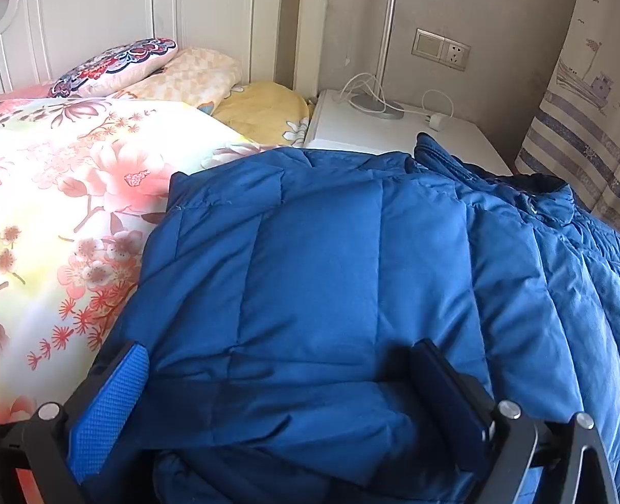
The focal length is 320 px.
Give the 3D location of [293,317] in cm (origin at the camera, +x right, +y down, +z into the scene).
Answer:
(-0.5, 2.2, 10.3)

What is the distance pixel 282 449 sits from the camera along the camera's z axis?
0.258 feet

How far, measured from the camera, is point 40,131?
17.7 cm

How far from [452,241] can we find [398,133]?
63.4cm

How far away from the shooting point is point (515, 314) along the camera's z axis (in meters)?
0.108

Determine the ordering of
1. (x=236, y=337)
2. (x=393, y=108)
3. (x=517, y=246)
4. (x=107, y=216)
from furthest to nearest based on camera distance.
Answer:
(x=393, y=108) > (x=107, y=216) > (x=517, y=246) > (x=236, y=337)

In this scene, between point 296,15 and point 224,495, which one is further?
point 296,15

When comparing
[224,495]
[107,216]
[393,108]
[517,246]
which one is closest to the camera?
[224,495]

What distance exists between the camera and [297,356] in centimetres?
9.7

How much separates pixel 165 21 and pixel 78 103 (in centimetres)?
74.4

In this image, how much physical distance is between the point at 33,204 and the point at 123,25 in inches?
37.35

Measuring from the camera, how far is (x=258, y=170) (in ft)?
0.534

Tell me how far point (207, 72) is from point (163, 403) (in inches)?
30.86

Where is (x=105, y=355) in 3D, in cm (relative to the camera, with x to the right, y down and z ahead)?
(-7.6, 3.9, 9.5)

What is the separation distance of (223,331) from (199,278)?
0.024 metres

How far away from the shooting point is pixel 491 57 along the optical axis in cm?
69.3

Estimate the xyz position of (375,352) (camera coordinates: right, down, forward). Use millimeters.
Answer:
(23, 34, 102)

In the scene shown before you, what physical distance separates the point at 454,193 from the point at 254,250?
0.111 m

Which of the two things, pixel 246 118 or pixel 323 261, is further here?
pixel 246 118

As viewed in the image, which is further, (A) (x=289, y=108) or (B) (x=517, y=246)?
(A) (x=289, y=108)

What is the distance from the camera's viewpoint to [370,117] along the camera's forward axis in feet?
2.373

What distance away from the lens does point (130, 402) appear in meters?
0.081

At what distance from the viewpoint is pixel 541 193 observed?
23.4cm
